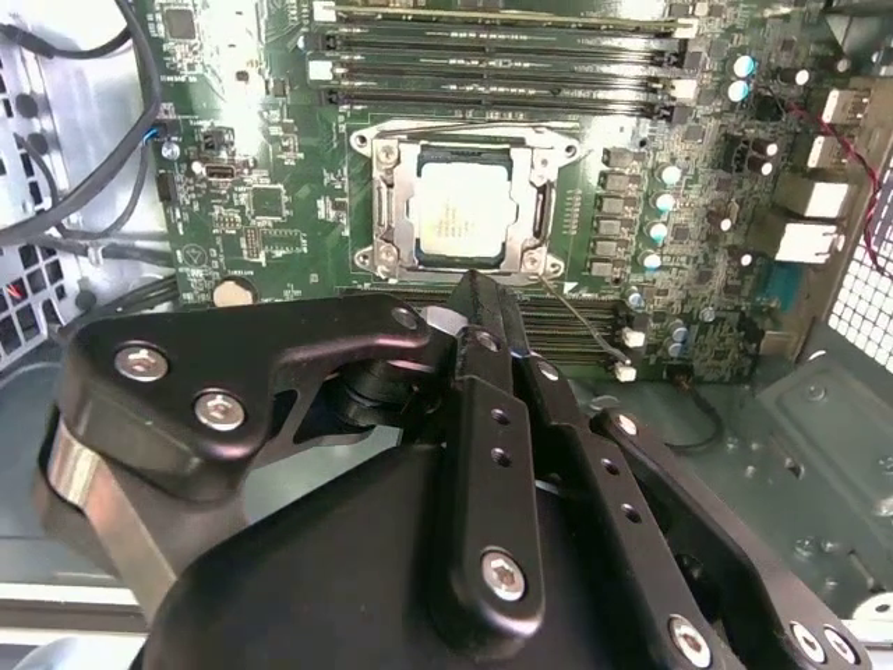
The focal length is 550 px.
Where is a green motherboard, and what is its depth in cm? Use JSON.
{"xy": [590, 147], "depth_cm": 25.0}
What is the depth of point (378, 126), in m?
0.246
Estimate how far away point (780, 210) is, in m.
0.249
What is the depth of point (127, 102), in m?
0.258
